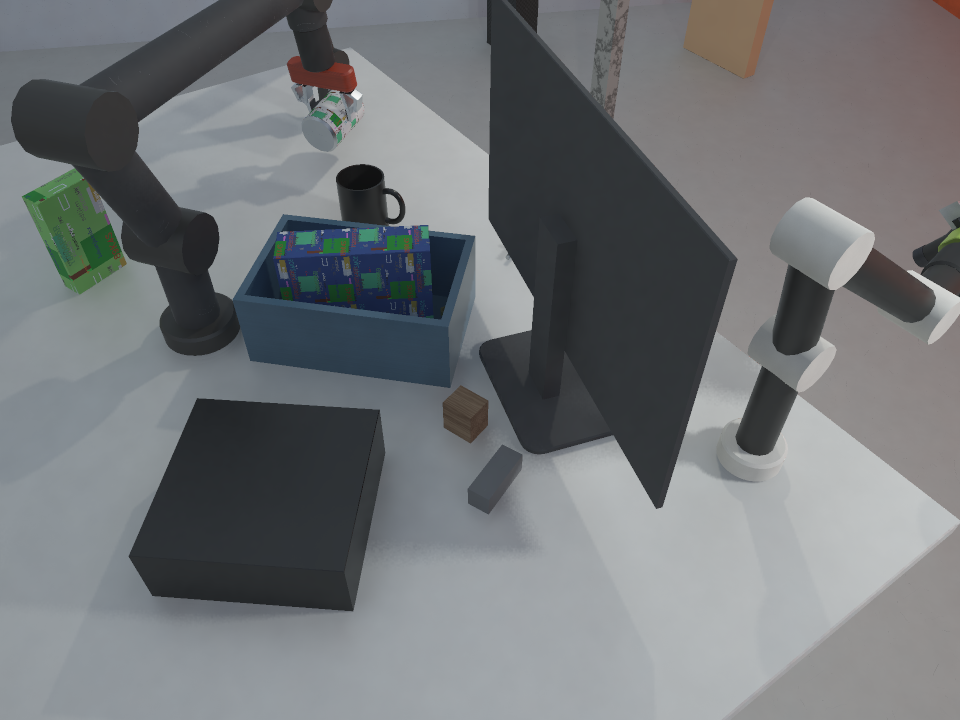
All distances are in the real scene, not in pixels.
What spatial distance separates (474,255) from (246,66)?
9.469ft

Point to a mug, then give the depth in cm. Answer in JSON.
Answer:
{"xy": [366, 200], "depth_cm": 130.7}

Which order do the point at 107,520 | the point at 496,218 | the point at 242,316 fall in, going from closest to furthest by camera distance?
1. the point at 107,520
2. the point at 242,316
3. the point at 496,218

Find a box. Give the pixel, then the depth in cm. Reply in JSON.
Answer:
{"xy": [264, 505], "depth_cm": 88.8}

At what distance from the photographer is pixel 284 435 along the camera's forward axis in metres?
0.957

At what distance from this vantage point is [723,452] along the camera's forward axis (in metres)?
1.023

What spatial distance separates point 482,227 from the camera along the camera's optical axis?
1.395 m

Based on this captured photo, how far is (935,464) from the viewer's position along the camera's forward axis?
2074 mm

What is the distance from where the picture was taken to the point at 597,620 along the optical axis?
889 mm

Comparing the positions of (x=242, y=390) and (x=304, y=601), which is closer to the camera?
(x=304, y=601)

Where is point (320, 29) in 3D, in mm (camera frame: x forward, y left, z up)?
(1315, 264, 547)

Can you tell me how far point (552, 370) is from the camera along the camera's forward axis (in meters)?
1.066

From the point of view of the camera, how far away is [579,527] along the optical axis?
0.973m

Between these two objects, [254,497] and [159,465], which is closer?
[254,497]

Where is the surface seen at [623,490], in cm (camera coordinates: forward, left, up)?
(101.1, -18.3, -16.6)

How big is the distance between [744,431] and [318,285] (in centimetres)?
61.1

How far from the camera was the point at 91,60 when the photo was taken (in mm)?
3646

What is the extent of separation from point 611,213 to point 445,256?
433mm

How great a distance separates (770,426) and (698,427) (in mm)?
131
